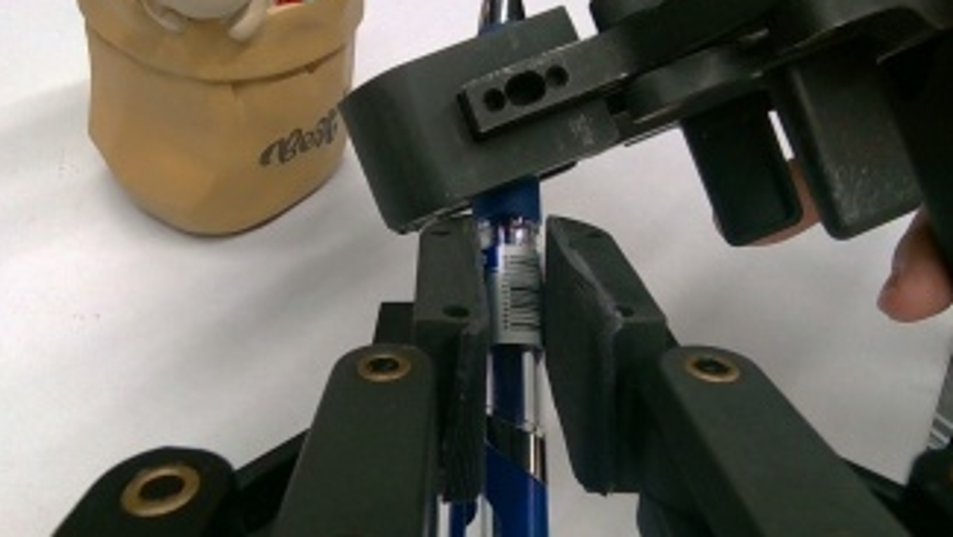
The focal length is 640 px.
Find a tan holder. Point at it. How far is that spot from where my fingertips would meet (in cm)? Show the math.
Where the fingertips would meet: at (520, 309), depth ≈ 11.4 cm
Tan holder: at (218, 127), depth ≈ 17.5 cm
Forward = object depth - fingertip depth = 17.5 - 11.4 = 6.1 cm
Right of the fingertips ≈ -7.8 cm
Down from the fingertips ≈ -4.6 cm
Straight-line distance = sqrt(forward^2 + right^2 + down^2) = sqrt(6.1^2 + (-7.8)^2 + (-4.6)^2) = 10.9 cm
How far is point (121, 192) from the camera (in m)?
0.212
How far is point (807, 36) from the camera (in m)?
0.091
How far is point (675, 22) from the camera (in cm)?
9.8
